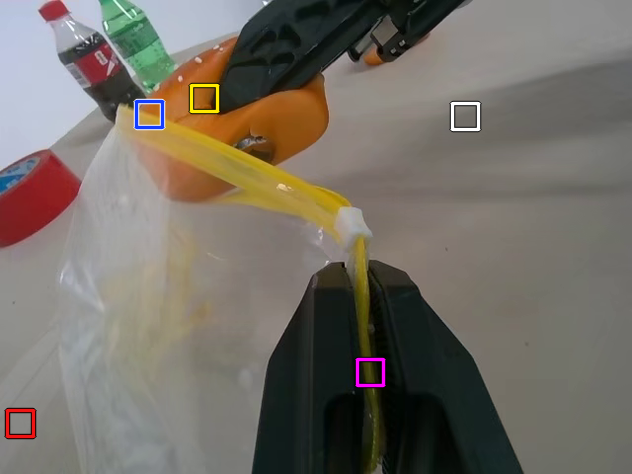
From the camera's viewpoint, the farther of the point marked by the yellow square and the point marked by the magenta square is the point marked by the yellow square.
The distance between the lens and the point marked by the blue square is 133 mm.
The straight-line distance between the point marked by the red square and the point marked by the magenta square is 231 mm.
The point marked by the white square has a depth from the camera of 242 mm.
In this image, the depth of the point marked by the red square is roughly 208 mm.
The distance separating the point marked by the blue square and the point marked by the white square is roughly 189 mm.
